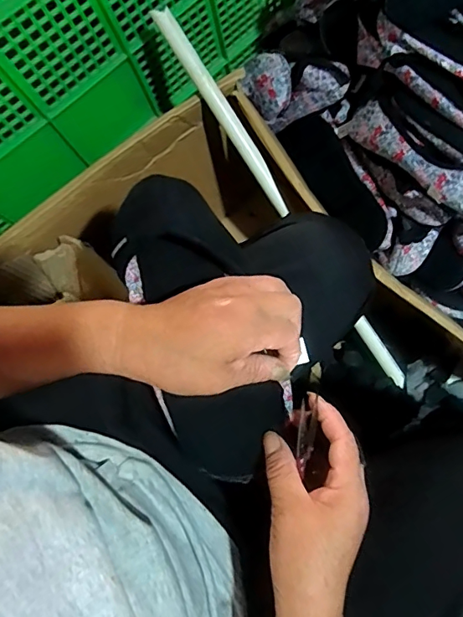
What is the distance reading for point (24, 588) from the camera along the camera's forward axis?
0.271m

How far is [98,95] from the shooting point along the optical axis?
0.680 metres

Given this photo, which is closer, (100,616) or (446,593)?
(100,616)

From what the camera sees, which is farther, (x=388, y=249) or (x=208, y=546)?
(x=388, y=249)

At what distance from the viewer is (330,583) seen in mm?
307

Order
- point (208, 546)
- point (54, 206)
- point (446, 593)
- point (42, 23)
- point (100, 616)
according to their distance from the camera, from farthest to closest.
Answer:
point (54, 206)
point (42, 23)
point (208, 546)
point (446, 593)
point (100, 616)

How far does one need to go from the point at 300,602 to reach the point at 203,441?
128 millimetres

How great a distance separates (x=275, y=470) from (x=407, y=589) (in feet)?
0.412

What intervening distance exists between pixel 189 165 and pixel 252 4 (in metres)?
0.304

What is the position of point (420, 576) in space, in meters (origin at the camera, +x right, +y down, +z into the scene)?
(0.135, 0.189, 0.328)

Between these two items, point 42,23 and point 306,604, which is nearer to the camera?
point 306,604

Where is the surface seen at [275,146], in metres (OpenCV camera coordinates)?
(0.062, -0.222, 0.630)

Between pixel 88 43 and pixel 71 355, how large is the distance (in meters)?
0.476

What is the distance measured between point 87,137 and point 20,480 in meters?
0.565

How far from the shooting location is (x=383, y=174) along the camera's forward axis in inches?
24.86

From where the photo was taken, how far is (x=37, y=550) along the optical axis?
0.951 feet

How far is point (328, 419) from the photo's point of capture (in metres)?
0.353

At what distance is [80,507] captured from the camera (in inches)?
13.04

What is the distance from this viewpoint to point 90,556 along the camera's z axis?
0.309 metres

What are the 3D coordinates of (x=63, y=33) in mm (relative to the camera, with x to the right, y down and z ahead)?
(-198, -333, 587)

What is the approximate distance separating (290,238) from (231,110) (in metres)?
0.284

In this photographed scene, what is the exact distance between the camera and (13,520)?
291 millimetres

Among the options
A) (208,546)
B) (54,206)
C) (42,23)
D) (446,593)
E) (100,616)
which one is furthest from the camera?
(54,206)
